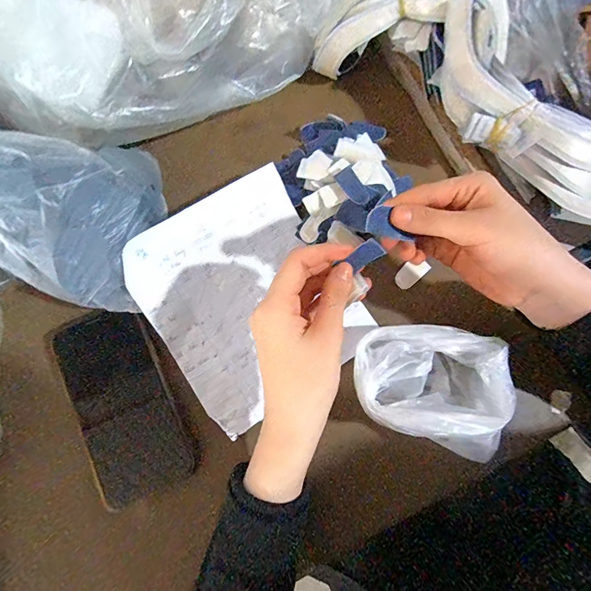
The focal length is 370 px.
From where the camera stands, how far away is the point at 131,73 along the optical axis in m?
0.282

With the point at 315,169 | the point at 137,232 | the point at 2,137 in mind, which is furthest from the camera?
the point at 315,169

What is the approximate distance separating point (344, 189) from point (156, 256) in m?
0.179

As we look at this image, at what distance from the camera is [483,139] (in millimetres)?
328

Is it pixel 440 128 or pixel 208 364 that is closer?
pixel 208 364

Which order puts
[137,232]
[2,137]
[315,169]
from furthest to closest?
[315,169] → [137,232] → [2,137]

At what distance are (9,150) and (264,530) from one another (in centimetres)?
37.1

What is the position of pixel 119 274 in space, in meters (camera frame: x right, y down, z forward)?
(-0.149, -0.018, 0.313)

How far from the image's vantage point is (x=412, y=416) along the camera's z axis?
0.269 m

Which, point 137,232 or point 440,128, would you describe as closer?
point 137,232

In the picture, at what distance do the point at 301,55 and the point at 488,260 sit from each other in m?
0.275

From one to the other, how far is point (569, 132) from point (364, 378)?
0.276 metres

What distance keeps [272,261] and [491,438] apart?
23.8 cm

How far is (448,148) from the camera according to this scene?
0.374 meters

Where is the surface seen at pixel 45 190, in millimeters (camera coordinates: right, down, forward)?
(-179, -75, 264)

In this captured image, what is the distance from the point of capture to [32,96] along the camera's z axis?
10.34 inches

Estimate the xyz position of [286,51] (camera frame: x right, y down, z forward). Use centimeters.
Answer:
(-0.9, -23.8, 36.0)

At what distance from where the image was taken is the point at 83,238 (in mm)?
291

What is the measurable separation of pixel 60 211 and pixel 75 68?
102 millimetres

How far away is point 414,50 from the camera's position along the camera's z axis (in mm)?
338

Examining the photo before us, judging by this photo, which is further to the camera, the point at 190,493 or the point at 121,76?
the point at 190,493

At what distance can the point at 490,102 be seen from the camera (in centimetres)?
31.9

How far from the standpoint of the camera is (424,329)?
1.035 feet
